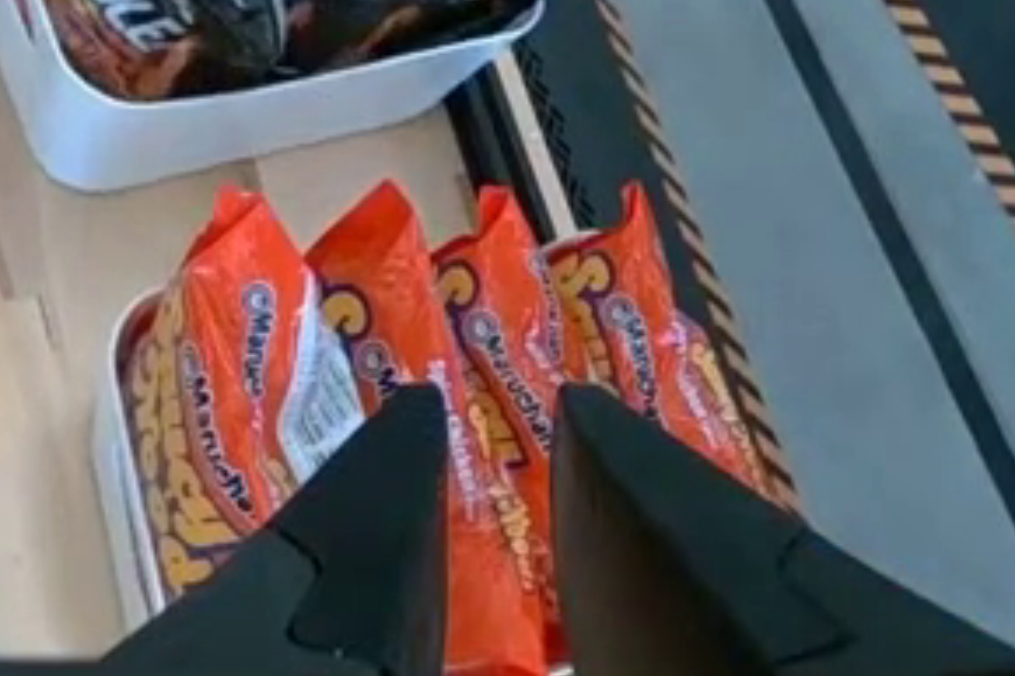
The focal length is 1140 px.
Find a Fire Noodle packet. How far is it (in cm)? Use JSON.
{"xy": [246, 411], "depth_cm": 26.6}
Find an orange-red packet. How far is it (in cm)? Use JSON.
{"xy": [649, 355], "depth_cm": 36.7}
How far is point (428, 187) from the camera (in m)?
0.490
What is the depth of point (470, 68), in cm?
45.9
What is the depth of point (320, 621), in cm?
6.2
